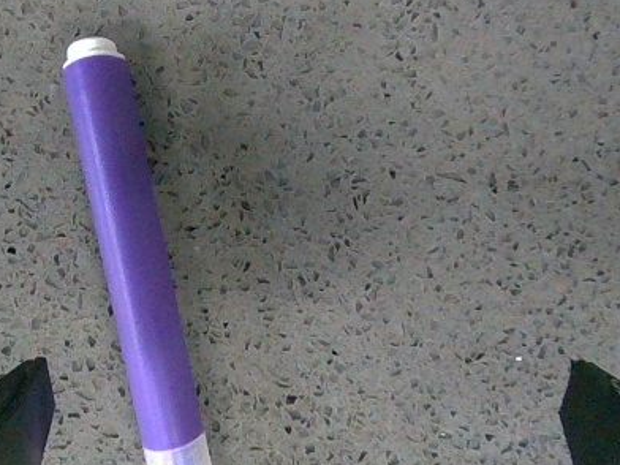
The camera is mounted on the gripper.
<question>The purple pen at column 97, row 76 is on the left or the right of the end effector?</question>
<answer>The answer is left.</answer>
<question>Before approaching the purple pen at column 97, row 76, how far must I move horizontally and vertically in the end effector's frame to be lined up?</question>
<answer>It's 4 centimetres to the left and 3 centimetres up in the gripper's frame.</answer>
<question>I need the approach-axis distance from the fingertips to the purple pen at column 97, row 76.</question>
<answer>7 centimetres ahead.</answer>
